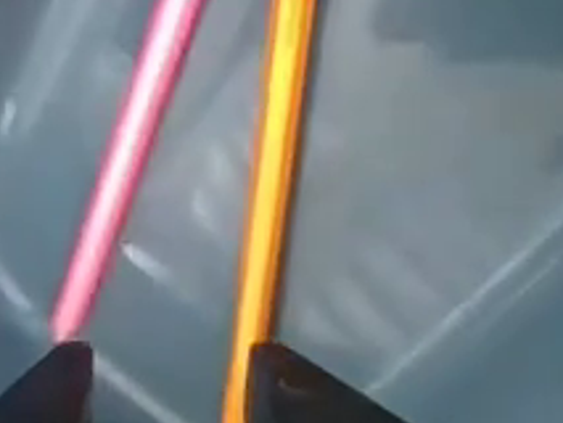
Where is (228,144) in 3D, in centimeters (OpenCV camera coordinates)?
(-1.2, -1.4, 18.6)

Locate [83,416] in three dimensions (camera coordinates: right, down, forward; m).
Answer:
(-0.020, 0.020, 0.083)

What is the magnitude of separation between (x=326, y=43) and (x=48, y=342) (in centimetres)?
10.7

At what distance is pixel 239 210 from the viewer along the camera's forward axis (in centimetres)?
19.2

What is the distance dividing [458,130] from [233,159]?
0.046 meters

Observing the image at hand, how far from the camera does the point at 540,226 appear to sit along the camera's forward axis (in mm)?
175

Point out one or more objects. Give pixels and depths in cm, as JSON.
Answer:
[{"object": "orange pencil", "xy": [289, 72], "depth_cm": 16.9}, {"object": "blue-grey bin", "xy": [514, 72], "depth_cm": 16.4}, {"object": "pink pencil", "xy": [170, 19], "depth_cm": 17.3}]

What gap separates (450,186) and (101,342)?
9.7 cm

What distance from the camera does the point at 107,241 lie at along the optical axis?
202mm

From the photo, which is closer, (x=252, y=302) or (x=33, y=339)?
(x=252, y=302)

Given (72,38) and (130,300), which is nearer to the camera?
(72,38)

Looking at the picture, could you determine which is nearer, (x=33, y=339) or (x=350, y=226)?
(x=350, y=226)

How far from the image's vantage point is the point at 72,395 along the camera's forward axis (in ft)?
0.277

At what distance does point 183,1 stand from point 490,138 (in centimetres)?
6.4

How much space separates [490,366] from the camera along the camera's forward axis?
7.16 inches

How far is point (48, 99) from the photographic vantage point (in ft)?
0.622

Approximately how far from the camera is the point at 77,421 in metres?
0.080

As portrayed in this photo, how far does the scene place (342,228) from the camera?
0.187m
